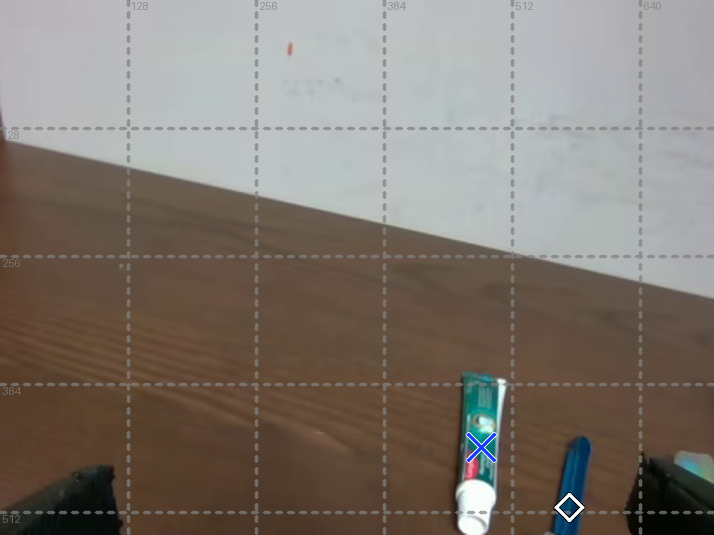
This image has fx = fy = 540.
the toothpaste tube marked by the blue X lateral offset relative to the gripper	Right: 3 inches.
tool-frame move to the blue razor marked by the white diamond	Right: 5 inches / down: 7 inches / forward: 6 inches.
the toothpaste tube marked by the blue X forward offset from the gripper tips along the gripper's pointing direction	7 inches.
